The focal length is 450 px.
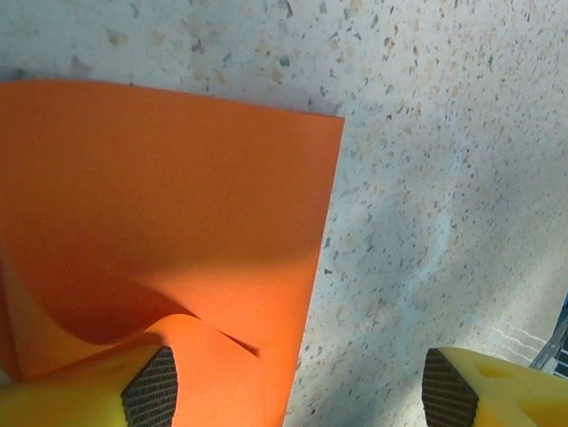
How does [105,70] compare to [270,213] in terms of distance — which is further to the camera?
[270,213]

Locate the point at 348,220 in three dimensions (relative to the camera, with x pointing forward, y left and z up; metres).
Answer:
(0.131, -0.019, -0.002)

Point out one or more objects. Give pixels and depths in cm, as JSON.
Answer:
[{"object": "paper", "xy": [154, 214], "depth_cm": 8.3}]

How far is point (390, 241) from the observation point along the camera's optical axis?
153mm

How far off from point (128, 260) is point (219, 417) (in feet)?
0.181

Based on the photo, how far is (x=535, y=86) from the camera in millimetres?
211

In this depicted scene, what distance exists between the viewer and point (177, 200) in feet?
0.279

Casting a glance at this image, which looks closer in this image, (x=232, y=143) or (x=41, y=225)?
(x=41, y=225)

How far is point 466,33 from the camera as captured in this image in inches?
5.75

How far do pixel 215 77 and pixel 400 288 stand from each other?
0.119m

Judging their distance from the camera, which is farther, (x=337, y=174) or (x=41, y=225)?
(x=337, y=174)

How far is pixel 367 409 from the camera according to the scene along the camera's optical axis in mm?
188

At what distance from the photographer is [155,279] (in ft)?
0.287

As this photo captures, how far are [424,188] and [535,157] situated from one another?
0.129m

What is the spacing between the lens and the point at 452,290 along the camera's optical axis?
0.713 feet

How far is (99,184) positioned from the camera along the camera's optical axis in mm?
73

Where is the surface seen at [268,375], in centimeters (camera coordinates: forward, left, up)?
(12.6, 0.4, -4.5)

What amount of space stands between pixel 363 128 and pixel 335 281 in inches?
1.84
